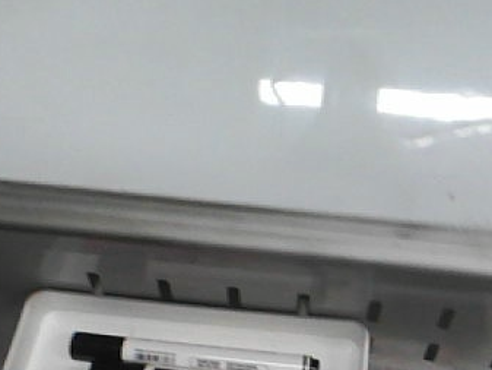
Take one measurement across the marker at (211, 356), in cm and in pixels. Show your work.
Actual size ≈ 14.5 cm
Opposite edges: (70, 345), (319, 366)
Apparent size = √((319 − 70)² + (366 − 345)²) = 250 px
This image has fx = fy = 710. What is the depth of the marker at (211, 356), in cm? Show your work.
Depth = focal length × actual size / apparent size = 710 × 14.5 / 250 = 41.2 cm
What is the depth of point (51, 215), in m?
0.281
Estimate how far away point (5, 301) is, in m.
0.436
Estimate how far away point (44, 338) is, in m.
0.419
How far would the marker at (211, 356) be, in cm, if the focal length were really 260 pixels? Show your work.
Depth = focal length × actual size / apparent size = 260 × 14.5 / 250 = 15.1 cm
